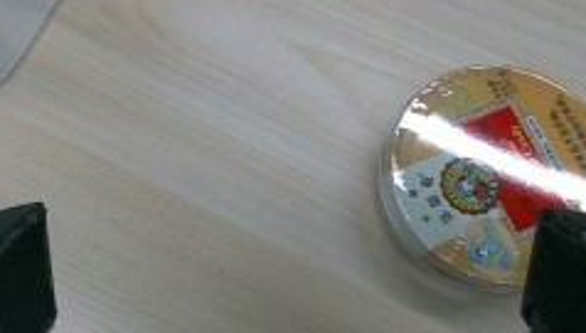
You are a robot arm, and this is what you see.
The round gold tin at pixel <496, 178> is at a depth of 16.8 centimetres.
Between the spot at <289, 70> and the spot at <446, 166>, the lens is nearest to the spot at <446, 166>.
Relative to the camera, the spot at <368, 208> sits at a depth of 18.7 centimetres.
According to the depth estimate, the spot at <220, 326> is 17.1 centimetres from the camera.
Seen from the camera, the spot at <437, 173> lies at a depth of 16.7 centimetres.
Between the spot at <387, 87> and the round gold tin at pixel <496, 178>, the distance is 5.3 centimetres.
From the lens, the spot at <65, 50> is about 19.5 centimetres away.
